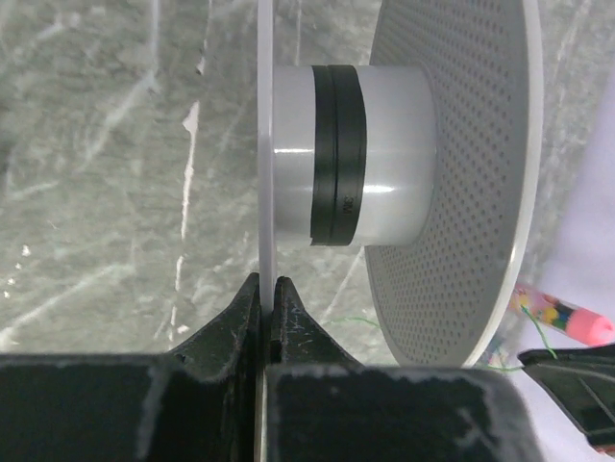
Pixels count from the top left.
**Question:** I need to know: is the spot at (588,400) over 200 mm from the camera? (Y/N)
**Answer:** Y

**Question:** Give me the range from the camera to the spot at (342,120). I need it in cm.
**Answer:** 15.8 cm

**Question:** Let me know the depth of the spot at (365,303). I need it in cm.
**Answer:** 45.2 cm

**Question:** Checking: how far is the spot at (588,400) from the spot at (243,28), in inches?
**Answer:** 13.9 in

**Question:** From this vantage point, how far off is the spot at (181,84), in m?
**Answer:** 0.278 m

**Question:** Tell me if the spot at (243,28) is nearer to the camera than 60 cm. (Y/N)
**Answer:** Y

